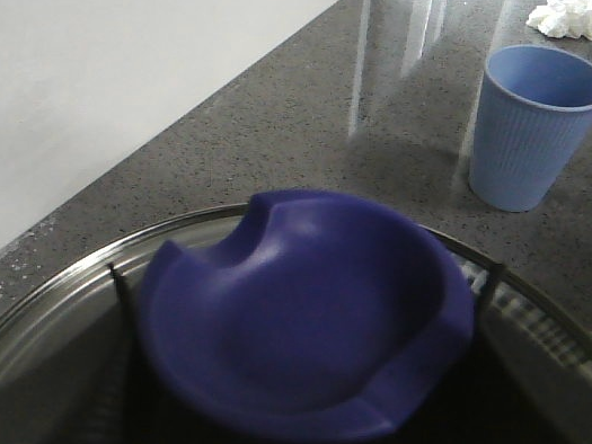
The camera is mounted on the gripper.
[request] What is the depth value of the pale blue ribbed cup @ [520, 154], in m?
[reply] 0.386
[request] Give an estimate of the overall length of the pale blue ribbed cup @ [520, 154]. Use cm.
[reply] 12.1
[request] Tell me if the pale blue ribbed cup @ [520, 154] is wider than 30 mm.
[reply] yep
